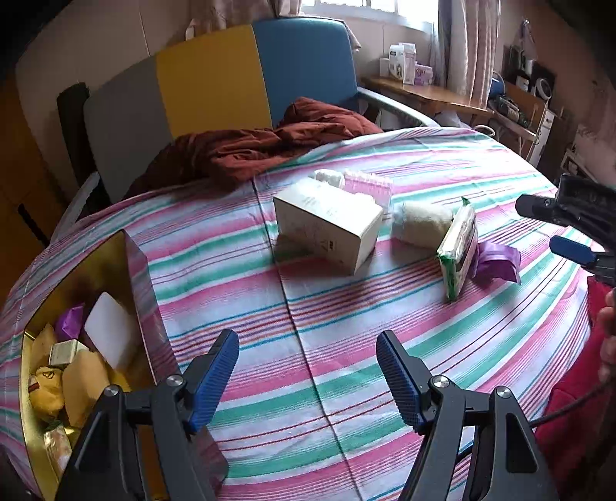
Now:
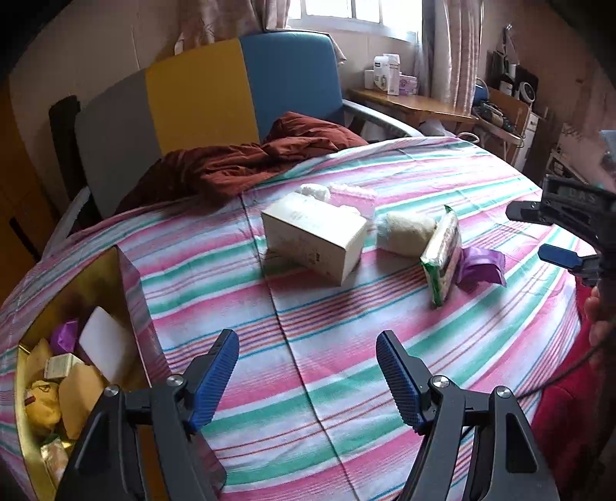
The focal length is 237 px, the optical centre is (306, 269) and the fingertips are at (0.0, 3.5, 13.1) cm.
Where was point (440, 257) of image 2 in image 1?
[457, 251]
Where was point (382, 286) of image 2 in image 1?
[396, 278]
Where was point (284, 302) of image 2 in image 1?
[295, 290]
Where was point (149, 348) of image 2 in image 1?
[154, 336]
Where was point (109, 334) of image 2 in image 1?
[114, 320]
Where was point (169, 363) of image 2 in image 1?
[175, 350]
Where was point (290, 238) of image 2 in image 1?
[302, 224]
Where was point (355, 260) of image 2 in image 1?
[369, 249]
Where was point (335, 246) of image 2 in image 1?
[349, 234]
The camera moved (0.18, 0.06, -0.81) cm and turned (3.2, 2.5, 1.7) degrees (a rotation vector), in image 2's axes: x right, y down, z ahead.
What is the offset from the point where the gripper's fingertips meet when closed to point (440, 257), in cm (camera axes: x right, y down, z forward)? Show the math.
Same point in image 1: (457, 251)
Lens distortion: too large to triangulate
Depth ≈ 19.3 cm
Right of the camera ≈ 12.4 cm
Down from the camera ≈ -1.1 cm
Offset = (right, down, depth) - fingertips = (12.4, -1.1, 19.3) - (0.0, 3.5, 13.1) = (12.4, -4.6, 6.2) cm
Would the fingertips close on that exact spot? no
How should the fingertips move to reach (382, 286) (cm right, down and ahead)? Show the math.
Same point in image 1: (396, 278)
Lens distortion: small
With the camera's turn undone = (396, 278) rotated by (-3.2, -2.5, -1.7) degrees = (385, 289)
Shift in x = 385 - 382 = 3 px, too small to triangulate
Depth ≈ 23.1 cm
Right of the camera ≈ 7.7 cm
Down from the camera ≈ 1.8 cm
Offset = (right, down, depth) - fingertips = (7.7, 1.8, 23.1) - (0.0, 3.5, 13.1) = (7.7, -1.7, 10.0) cm
Would the fingertips close on that exact spot? no
